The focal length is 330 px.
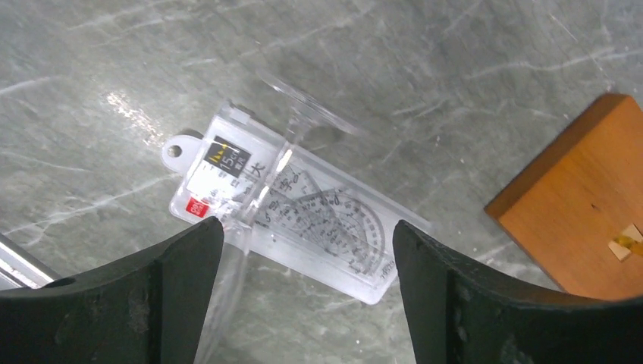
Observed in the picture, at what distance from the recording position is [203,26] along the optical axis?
0.622 feet

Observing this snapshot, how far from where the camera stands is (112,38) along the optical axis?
0.19 meters

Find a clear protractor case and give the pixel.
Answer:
(334, 221)

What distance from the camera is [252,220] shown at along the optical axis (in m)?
0.23

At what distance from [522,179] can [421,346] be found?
187 millimetres

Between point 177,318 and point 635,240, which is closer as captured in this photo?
point 177,318

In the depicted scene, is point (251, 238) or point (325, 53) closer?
point (325, 53)

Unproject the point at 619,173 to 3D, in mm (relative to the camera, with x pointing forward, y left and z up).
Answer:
(236, -218, 8)

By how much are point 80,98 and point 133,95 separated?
3.0cm

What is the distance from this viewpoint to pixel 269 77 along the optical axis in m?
0.20

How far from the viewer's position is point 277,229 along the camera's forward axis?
232 millimetres

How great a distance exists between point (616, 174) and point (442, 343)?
0.24 meters

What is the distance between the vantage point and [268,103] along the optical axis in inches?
8.19

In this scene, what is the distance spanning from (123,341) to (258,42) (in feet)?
0.56

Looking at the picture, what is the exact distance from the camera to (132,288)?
0.255 ft

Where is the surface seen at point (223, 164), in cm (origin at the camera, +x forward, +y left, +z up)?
(21.3, 6.3, 1.3)

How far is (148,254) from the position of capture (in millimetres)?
99

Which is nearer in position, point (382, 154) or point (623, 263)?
point (382, 154)
